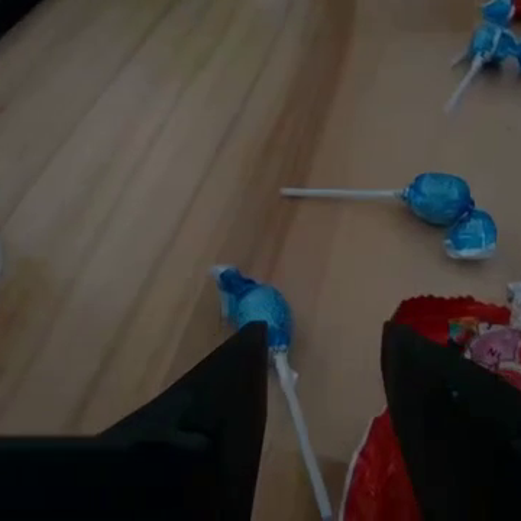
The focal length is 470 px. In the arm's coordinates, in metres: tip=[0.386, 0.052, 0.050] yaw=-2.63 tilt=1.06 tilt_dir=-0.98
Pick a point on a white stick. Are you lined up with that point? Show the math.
White stick: at (282, 369)
Spot straight below the gripper: (343, 426)
Gap right in the picture ≈ -0.019 m
Gap up in the picture ≈ 0.017 m
Picture right, in the arm's axes = (cos(yaw), sin(yaw)) = (cos(-2.63), sin(-2.63)) = (-0.872, -0.490)
Picture up, in the arm's axes = (-sin(yaw), cos(yaw)) = (0.490, -0.872)
Move = gap right · picture right + gap up · picture up = -0.019 · (-0.872, -0.490) + 0.017 · (0.490, -0.872) = (0.025, -0.006) m
New position = tip + move = (0.386, 0.052) + (0.025, -0.006) = (0.411, 0.046) m
Distance to move = √(0.025² + (-0.006)²) = 0.026 m
Lined up (within 0.02 m)? 0.026 ≥ 0.02, so no
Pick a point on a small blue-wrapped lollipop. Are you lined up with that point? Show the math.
Small blue-wrapped lollipop: at (253, 303)
Spot straight below the gripper: (343, 426)
Gap right in the picture ≈ -0.026 m
Gap up in the picture ≈ 0.037 m
Picture right, in the arm's axes = (cos(yaw), sin(yaw)) = (cos(-2.63), sin(-2.63)) = (-0.872, -0.490)
Picture up, in the arm's axes = (-sin(yaw), cos(yaw)) = (0.490, -0.872)
Move = gap right · picture right + gap up · picture up = -0.026 · (-0.872, -0.490) + 0.037 · (0.490, -0.872) = (0.041, -0.020) m
New position = tip + move = (0.386, 0.052) + (0.041, -0.020) = (0.427, 0.032) m
Distance to move = √(0.041² + (-0.020)²) = 0.046 m
Lined up (within 0.02 m)? 0.046 ≥ 0.02, so no
